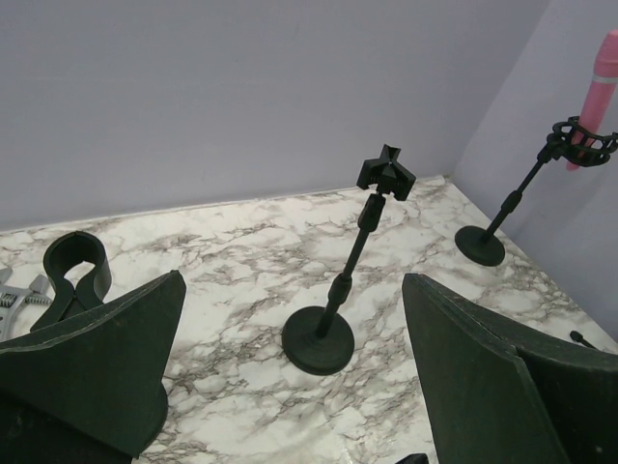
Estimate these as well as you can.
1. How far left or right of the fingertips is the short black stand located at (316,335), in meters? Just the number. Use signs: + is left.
-0.013
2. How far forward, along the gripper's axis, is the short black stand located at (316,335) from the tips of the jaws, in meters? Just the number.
0.161
